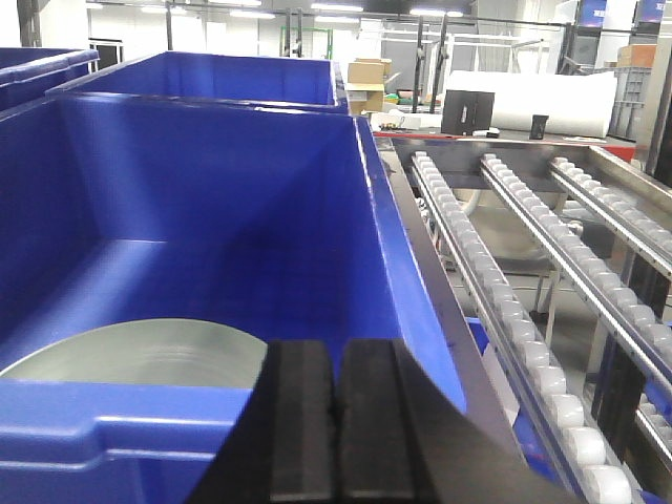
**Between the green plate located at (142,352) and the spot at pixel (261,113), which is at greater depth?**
spot at pixel (261,113)

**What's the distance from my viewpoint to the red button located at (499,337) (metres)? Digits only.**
no red button in this image

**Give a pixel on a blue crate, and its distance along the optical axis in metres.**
(211,189), 0.611 metres

